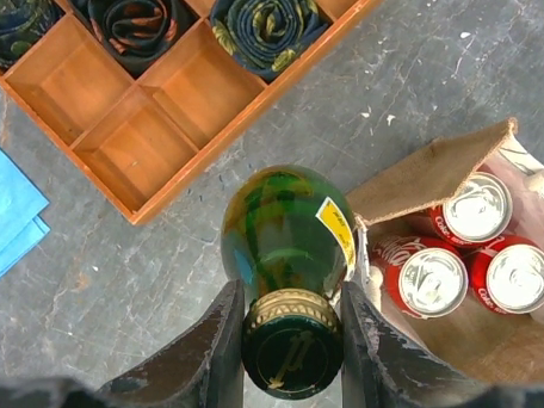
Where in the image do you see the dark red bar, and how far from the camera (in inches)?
I don't see the dark red bar anywhere in the frame.
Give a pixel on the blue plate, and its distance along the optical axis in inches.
I can't tell, because I don't see any blue plate.
